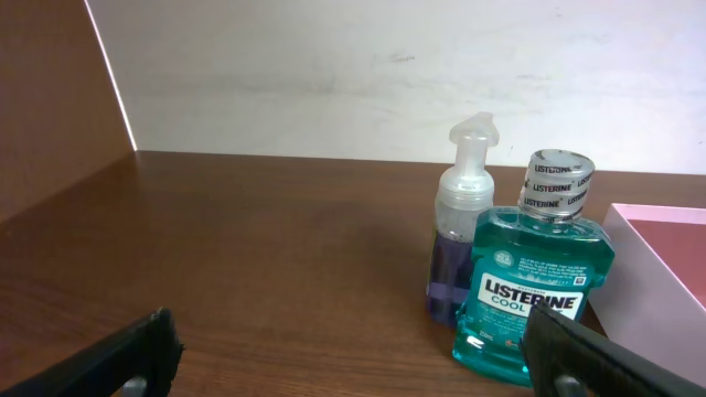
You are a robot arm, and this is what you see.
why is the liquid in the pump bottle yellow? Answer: It isn't yellow, the liquid in the pump bottle is purple.
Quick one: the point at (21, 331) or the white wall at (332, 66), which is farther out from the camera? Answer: Farther: the white wall at (332, 66)
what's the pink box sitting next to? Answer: The pink box is next to the Listerine bottle.
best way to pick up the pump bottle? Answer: Grip the body, keep it upright, avoid pressing the pump
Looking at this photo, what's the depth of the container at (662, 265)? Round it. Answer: About 9 inches.
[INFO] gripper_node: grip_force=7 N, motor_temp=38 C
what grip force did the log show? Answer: 7 N
